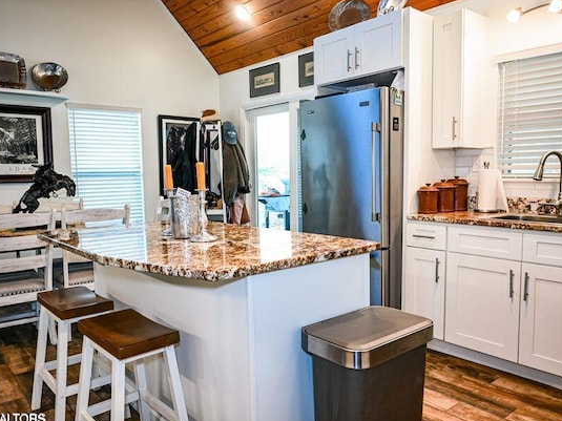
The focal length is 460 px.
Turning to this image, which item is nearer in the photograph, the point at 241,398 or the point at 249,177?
the point at 241,398

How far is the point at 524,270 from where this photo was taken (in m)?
2.54

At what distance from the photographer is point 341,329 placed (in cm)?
163

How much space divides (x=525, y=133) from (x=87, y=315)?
2.89m

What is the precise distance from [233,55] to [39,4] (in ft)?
6.05

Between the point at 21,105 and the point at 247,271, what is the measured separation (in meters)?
3.62

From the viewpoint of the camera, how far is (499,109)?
323 centimetres

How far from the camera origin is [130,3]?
474 centimetres

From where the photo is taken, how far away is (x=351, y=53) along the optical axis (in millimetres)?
3417

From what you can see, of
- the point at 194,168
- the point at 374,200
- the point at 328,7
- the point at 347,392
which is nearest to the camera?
the point at 347,392

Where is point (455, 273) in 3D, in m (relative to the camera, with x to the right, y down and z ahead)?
(1.08, 0.39, 2.86)

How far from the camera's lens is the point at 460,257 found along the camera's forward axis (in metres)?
2.82

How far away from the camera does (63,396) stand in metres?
2.03

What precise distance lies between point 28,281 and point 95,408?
5.00ft

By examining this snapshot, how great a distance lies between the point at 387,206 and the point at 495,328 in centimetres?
99

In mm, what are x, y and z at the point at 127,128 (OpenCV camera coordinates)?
(-1575, -841, 4805)

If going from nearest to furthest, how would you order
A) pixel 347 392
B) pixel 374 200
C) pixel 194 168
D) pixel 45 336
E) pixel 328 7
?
pixel 347 392, pixel 45 336, pixel 374 200, pixel 328 7, pixel 194 168

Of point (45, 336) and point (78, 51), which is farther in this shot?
point (78, 51)

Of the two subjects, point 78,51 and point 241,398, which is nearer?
point 241,398

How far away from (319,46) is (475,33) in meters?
1.15

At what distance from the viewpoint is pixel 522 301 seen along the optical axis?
2556mm

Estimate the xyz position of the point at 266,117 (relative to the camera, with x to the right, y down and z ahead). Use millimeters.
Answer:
(-157, -1006, 5012)

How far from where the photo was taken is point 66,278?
328 centimetres
